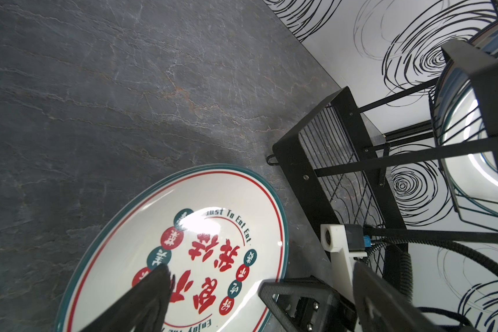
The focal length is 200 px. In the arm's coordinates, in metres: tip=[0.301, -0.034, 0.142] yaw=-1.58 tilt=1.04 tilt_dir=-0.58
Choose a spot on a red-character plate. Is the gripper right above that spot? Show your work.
Red-character plate: at (205, 223)
Where the gripper would land: (178, 253)
Gap right in the image ≈ 0.019 m
Gap up in the image ≈ 0.023 m
Image right, in the arm's axes = (cos(yaw), sin(yaw)) = (cos(-1.58), sin(-1.58)) = (-0.009, -1.000)
Image up, in the arm's axes = (-sin(yaw), cos(yaw)) = (1.000, -0.009)
Move = gap right × image right + gap up × image up = 0.019 × (-0.009, -1.000) + 0.023 × (1.000, -0.009) = (0.023, -0.019) m
Goal = tip + move = (0.301, -0.034) + (0.023, -0.019) = (0.324, -0.053) m
Length of the move = √(0.023² + (-0.019)²) = 0.030 m
Lined up (within 0.02 m)? 0.030 ≥ 0.02, so no
